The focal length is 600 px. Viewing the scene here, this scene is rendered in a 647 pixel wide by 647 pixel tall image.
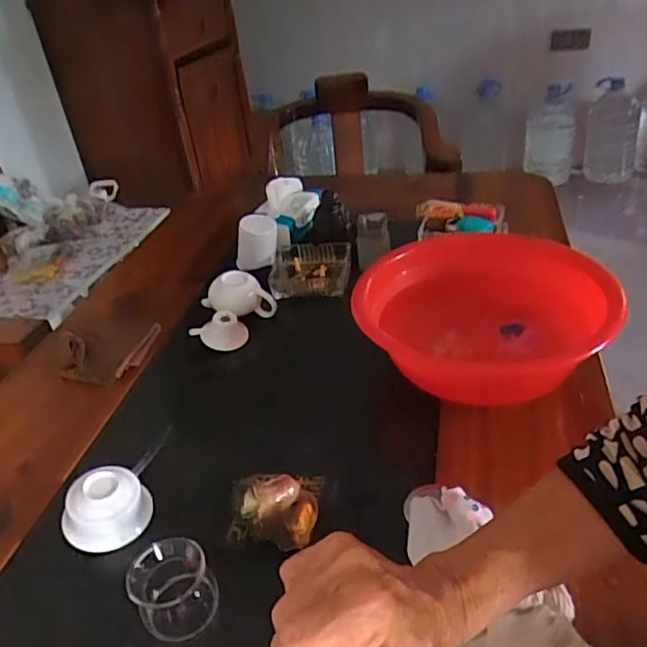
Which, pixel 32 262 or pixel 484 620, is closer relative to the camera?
pixel 484 620

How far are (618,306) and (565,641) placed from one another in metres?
0.370

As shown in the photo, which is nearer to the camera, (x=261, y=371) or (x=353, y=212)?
(x=261, y=371)

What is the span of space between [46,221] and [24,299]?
316 mm

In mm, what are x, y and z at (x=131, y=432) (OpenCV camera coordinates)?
(-229, 130, 711)

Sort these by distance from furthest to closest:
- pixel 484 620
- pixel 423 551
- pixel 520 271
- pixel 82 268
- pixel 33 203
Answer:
pixel 33 203 > pixel 82 268 > pixel 520 271 > pixel 423 551 > pixel 484 620

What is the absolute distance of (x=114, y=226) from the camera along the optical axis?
1557 mm

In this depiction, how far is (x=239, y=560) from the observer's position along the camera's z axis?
0.538 m

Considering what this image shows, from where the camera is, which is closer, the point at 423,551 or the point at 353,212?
the point at 423,551

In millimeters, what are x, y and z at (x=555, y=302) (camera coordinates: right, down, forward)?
(282, -25, 723)

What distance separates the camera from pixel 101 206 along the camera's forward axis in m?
1.593

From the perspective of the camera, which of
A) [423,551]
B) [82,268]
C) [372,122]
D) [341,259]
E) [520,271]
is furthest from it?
[372,122]

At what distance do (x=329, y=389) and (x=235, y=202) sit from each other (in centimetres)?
56.3

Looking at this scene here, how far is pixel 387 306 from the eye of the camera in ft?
2.533

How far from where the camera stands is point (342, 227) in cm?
101.7

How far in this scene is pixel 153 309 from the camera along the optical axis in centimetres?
92.9

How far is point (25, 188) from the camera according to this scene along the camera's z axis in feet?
5.196

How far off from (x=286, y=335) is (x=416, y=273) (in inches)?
8.00

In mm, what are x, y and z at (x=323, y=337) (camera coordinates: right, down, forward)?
(-1, 20, 839)

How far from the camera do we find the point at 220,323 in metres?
0.821

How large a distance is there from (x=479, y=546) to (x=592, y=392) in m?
0.403

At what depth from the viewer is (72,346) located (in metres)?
0.806

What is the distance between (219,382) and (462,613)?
511mm
